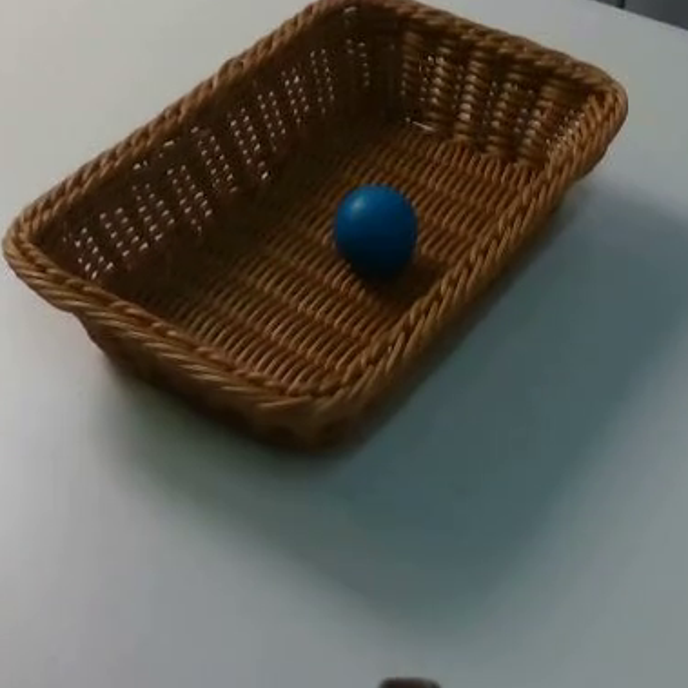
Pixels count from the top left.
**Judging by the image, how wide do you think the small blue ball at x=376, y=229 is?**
0.041 metres

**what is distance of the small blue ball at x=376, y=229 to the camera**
0.544 metres

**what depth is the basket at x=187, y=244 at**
0.586 metres

